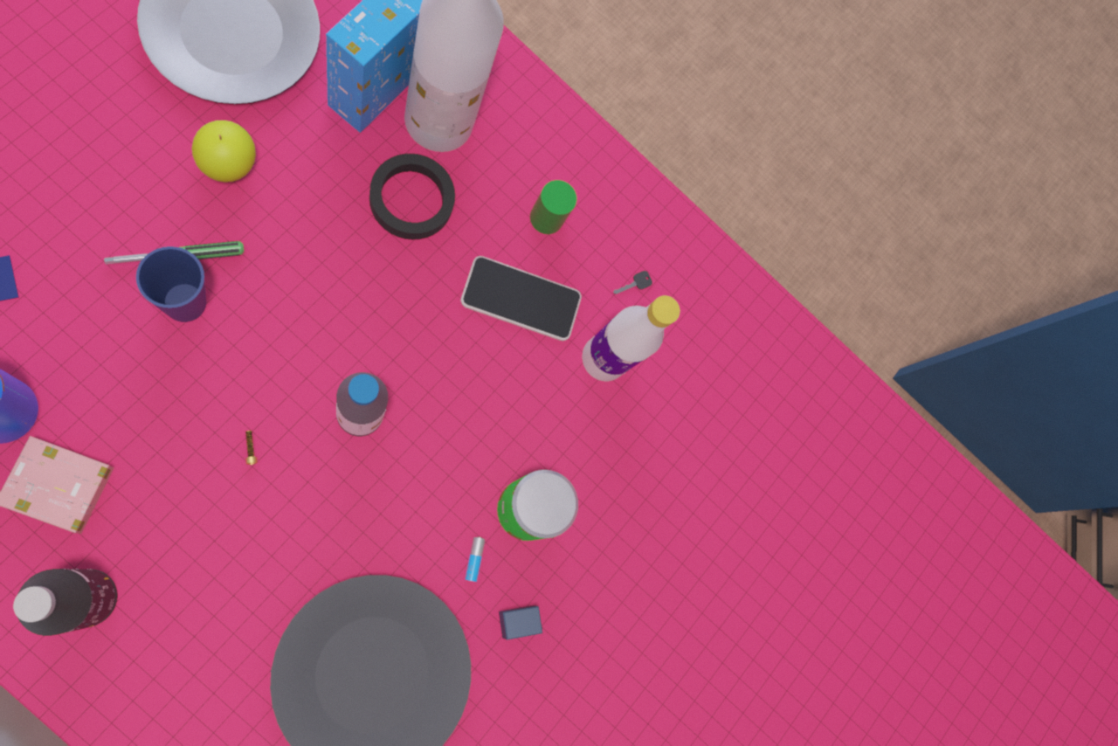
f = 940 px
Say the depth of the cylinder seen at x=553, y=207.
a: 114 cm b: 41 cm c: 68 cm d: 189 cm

a

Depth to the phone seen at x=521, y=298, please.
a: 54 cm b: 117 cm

b

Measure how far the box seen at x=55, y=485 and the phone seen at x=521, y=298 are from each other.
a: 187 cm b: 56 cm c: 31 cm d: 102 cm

b

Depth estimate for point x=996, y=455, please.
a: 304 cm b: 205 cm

b

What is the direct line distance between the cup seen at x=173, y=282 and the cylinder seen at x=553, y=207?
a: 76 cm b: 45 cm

b

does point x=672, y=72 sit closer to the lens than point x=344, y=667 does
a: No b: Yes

a

